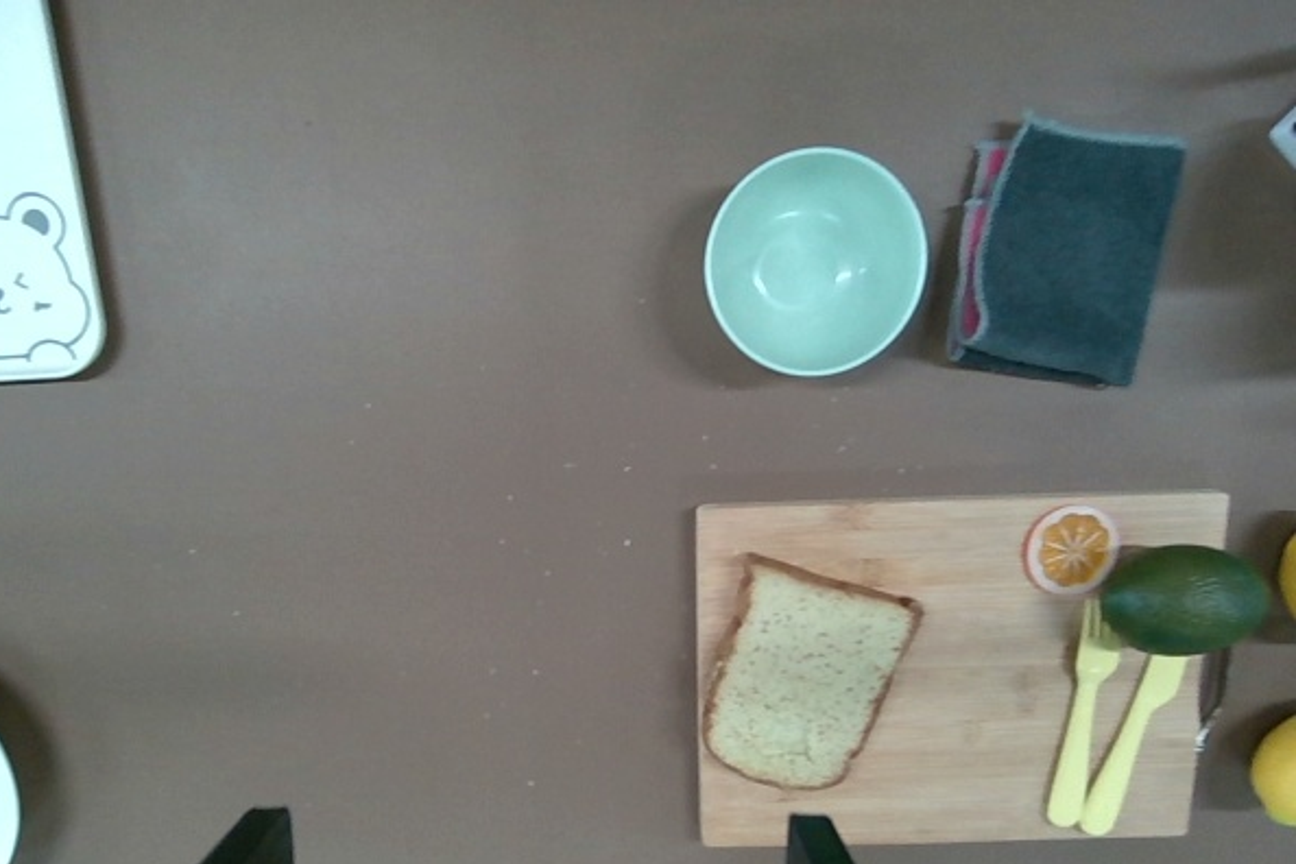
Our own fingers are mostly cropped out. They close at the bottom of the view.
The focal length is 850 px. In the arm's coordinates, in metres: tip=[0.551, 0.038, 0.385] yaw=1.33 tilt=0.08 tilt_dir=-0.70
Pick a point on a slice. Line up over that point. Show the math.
Slice: at (812, 644)
Where the gripper would land: (601, 507)
Gap right in the image ≈ 0.132 m
Gap up in the image ≈ -0.084 m
Image right, in the arm's axes = (cos(yaw), sin(yaw)) = (cos(1.33), sin(1.33)) = (0.238, 0.971)
Image up, in the arm's axes = (-sin(yaw), cos(yaw)) = (-0.971, 0.238)
Move = gap right × image right + gap up × image up = 0.132 × (0.238, 0.971) + (-0.084) × (-0.971, 0.238) = (0.113, 0.108) m
Target = tip + move = (0.551, 0.038) + (0.113, 0.108) = (0.664, 0.146) m
Distance to move = √(0.113² + 0.108²) = 0.156 m
Lined up before the move (within 0.02 m)? 0.156 ≥ 0.02, so no
